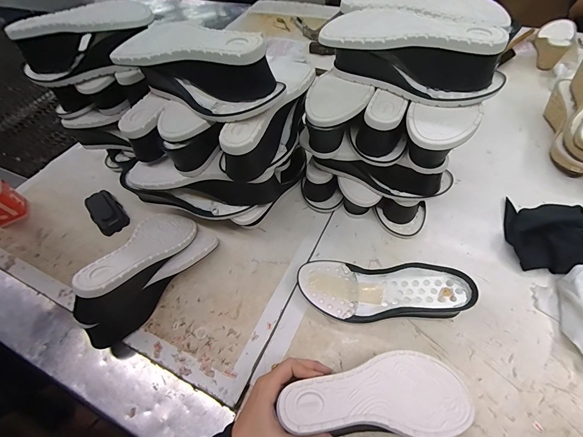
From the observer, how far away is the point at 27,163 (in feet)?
2.49

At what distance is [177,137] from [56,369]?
1.243ft

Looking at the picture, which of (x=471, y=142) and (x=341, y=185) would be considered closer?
(x=341, y=185)

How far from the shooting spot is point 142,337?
1.441ft

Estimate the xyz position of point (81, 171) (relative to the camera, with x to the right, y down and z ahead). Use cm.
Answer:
(-46.9, -10.4, 67.2)

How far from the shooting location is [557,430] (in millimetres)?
338

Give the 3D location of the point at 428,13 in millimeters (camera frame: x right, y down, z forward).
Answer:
(177, -265, 389)

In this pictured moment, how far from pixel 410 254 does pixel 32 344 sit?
61.0 cm

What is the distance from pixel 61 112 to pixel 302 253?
0.51 metres

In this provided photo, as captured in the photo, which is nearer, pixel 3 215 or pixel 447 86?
pixel 447 86

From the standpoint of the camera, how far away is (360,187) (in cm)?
49.3

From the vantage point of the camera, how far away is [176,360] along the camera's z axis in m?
0.42

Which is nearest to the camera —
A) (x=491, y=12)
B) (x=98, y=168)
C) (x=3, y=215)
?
(x=491, y=12)

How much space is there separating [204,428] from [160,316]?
0.537 ft

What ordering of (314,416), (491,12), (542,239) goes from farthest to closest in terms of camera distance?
(542,239) > (491,12) > (314,416)

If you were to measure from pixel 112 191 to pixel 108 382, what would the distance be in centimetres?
37.3

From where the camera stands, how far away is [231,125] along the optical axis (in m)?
0.38

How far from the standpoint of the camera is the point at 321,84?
1.427 feet

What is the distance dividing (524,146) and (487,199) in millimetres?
171

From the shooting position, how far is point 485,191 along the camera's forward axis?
550mm

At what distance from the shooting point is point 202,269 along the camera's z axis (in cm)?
49.8

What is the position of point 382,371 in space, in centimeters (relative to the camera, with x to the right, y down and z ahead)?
(10.5, 17.6, 34.7)

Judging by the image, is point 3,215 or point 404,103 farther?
point 3,215
